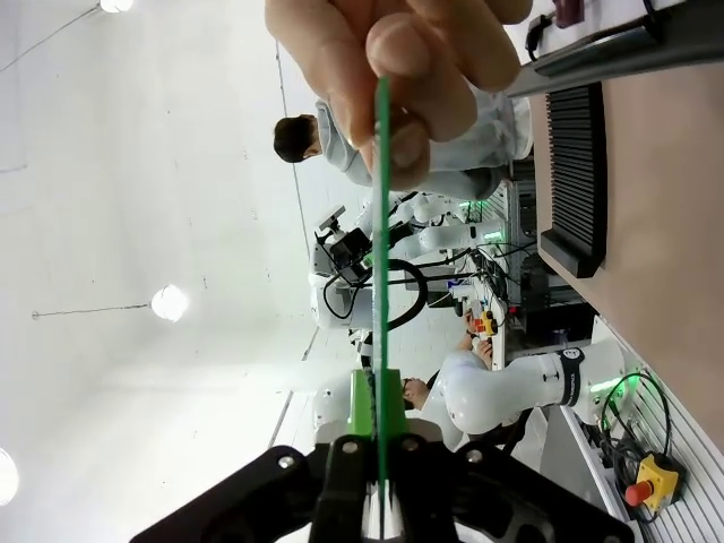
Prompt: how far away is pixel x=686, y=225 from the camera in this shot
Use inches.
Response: around 13.3 in

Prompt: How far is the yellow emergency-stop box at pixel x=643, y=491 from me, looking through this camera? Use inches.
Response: around 19.6 in

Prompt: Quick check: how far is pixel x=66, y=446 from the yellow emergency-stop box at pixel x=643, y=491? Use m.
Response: around 4.650 m

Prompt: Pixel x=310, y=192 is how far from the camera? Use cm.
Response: around 497.4 cm

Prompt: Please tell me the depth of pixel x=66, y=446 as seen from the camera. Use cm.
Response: around 315.9 cm

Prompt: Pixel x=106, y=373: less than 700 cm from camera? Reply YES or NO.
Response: YES

